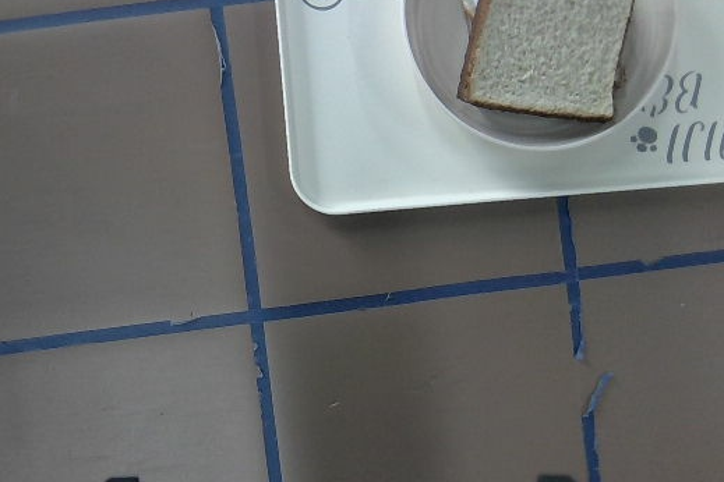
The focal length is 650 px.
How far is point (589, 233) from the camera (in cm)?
48.3
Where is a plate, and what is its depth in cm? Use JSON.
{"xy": [431, 21], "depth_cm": 48.0}
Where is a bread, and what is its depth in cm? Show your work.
Position in the image: (551, 21)
Edges: (478, 2), (625, 29)
Apparent span = √((625 - 478)² + (29 - 2)²) = 149 px
True span ≈ 10.6 cm
Distance = focal length · true span / apparent span = 650 · 10.6 / 149 = 46.2 cm
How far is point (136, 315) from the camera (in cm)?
48.4
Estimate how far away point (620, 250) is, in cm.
48.2
